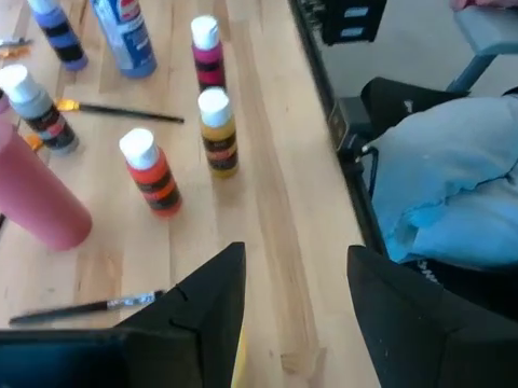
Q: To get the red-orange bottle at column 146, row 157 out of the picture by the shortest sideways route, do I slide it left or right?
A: left
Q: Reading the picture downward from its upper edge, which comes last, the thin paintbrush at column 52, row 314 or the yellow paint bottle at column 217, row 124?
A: the thin paintbrush
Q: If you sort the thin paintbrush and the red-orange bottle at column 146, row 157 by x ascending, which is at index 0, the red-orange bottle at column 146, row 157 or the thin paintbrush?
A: the thin paintbrush
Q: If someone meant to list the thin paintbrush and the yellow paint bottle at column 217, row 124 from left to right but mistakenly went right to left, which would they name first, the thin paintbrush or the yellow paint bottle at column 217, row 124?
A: the yellow paint bottle
